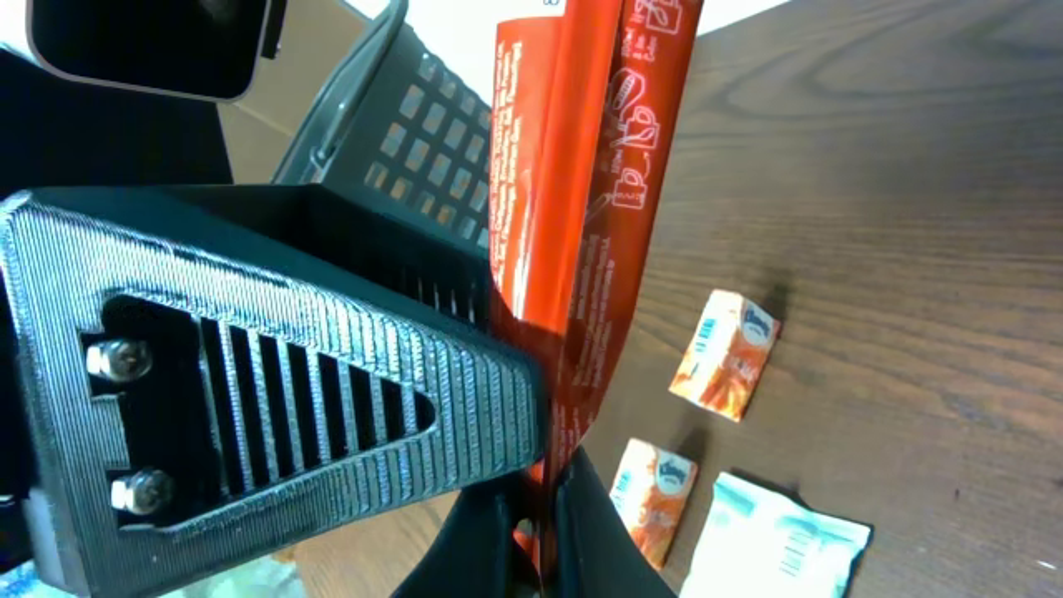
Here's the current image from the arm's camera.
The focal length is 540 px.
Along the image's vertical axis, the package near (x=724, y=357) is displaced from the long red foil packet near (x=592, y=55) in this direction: down.
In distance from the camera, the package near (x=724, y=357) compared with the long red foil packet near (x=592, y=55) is farther.
